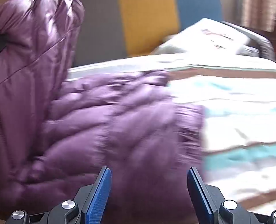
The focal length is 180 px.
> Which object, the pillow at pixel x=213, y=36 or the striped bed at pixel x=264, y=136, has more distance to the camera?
Looks like the pillow.
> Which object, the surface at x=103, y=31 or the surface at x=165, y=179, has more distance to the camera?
Looks like the surface at x=103, y=31.
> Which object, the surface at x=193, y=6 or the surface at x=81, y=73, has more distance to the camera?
Looks like the surface at x=193, y=6.
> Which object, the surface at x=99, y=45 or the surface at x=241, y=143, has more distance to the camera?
Looks like the surface at x=99, y=45.
